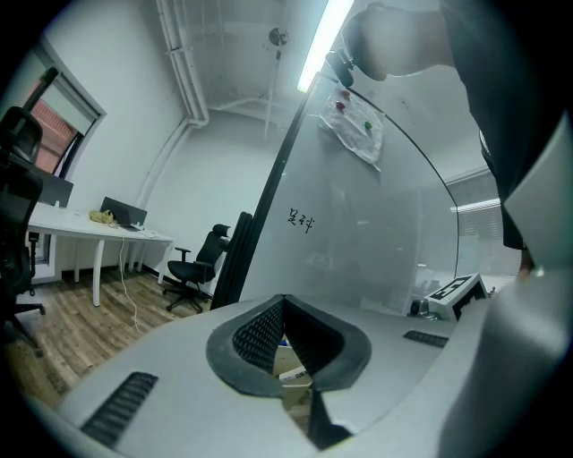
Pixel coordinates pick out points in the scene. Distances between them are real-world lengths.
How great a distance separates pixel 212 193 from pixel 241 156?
2.571 feet

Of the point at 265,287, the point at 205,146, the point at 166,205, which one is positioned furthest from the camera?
the point at 205,146

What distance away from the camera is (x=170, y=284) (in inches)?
63.34

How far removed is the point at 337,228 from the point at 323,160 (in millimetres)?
145

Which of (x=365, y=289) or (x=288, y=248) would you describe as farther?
(x=365, y=289)

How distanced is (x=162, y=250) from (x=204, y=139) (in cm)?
199.1

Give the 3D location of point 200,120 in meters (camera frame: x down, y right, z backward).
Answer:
(-1.930, -1.492, -1.773)

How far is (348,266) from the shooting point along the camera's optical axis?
0.256 m

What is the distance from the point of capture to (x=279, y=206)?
0.230m

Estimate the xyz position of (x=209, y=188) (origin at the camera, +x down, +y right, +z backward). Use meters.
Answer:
(-0.640, -1.182, -1.914)

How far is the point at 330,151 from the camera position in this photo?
10.50 inches

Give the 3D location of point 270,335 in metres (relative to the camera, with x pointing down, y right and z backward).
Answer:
(0.076, -0.010, -0.081)

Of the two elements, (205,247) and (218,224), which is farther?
(218,224)

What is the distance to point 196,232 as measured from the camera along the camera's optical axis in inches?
71.99

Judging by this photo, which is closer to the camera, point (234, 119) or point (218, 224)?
point (218, 224)

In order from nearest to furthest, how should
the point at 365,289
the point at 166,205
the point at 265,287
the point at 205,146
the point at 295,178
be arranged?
the point at 265,287, the point at 295,178, the point at 365,289, the point at 166,205, the point at 205,146

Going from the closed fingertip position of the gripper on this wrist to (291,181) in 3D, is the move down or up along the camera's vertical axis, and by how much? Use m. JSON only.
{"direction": "up", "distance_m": 0.141}

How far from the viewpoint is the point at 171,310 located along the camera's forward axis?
1.201 metres

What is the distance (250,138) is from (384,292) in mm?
2716

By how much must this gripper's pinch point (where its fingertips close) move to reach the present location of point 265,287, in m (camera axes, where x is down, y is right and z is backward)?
(0.045, -0.041, -0.104)

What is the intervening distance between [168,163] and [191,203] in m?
0.916

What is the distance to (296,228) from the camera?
0.234 meters

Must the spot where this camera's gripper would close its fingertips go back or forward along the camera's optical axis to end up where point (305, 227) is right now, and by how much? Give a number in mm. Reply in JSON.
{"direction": "forward", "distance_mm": 128}

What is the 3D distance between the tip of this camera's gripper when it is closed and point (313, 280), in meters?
0.139

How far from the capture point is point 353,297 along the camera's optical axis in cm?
25.5

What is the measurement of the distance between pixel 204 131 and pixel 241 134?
2.305 ft

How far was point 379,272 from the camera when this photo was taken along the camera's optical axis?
27.8 cm
